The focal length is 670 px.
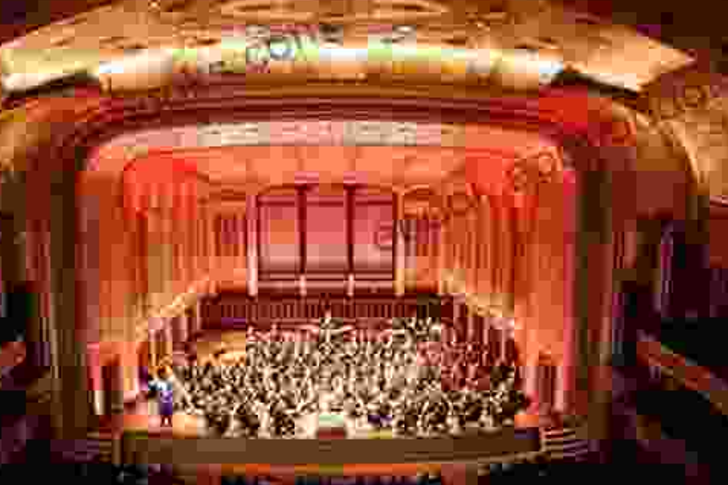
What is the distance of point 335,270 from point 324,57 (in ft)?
41.7

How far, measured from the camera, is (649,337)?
9.57m

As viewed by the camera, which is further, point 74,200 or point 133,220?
point 133,220

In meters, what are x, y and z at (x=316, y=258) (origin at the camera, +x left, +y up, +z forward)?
(1.53, -0.52, 21.43)

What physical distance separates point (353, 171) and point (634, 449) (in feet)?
39.2

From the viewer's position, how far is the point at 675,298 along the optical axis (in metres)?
10.3

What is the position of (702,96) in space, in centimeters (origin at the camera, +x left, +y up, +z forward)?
(-401, 172, 802)

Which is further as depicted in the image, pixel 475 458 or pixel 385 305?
pixel 385 305

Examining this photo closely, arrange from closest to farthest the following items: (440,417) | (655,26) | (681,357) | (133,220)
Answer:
(655,26) < (681,357) < (440,417) < (133,220)

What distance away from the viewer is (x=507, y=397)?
1280 centimetres

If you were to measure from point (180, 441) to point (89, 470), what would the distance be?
157 cm

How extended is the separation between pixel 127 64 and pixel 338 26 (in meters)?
3.09

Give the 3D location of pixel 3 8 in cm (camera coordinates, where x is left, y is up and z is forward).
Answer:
(281, 183, 511)

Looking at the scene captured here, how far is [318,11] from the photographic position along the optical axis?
680 centimetres

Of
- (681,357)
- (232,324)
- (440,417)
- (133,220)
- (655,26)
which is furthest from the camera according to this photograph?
(232,324)

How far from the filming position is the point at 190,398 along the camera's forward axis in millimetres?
13009

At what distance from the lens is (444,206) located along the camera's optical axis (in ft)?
68.1

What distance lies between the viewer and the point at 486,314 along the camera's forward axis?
17.2 metres

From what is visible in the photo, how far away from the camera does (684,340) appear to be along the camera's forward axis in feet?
29.7

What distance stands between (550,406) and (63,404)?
9.19 metres

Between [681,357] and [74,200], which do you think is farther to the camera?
[74,200]

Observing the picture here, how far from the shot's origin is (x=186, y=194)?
18.4 m

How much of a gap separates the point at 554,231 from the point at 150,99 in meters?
7.84
